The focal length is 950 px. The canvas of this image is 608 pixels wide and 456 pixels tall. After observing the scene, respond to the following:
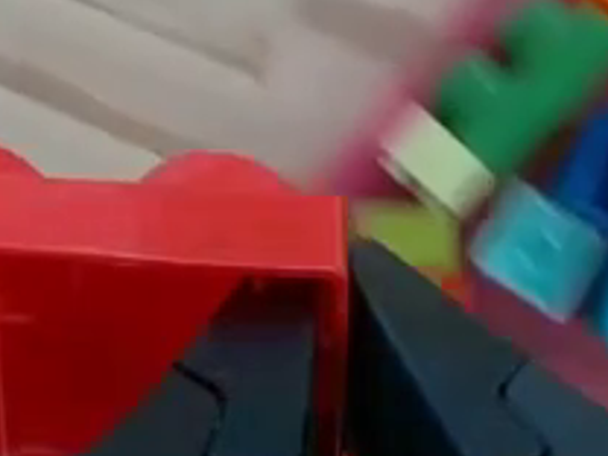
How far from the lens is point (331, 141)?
36.4cm

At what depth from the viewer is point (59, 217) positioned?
0.092m

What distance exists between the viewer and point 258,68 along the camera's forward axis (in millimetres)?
365

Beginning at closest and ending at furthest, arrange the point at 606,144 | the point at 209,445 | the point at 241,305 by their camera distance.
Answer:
the point at 209,445 < the point at 241,305 < the point at 606,144

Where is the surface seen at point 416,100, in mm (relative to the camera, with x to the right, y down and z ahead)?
(42, -48, 360)

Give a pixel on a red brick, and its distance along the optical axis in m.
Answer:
[7,328], 0.089 m

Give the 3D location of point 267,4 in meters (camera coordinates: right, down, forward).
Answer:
(-0.014, -0.087, 0.363)

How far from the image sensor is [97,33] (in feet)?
1.215

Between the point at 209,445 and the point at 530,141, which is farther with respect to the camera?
the point at 530,141

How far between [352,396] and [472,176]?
239 mm

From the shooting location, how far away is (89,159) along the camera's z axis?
373 mm

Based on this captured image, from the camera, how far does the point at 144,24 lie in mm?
368

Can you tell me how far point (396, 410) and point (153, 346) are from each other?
2.4 centimetres

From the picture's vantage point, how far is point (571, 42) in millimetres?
324

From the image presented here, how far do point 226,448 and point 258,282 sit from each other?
0.027 metres

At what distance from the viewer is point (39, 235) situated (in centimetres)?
8.8

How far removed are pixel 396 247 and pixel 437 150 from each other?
1.41 inches

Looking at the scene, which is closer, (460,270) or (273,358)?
(273,358)
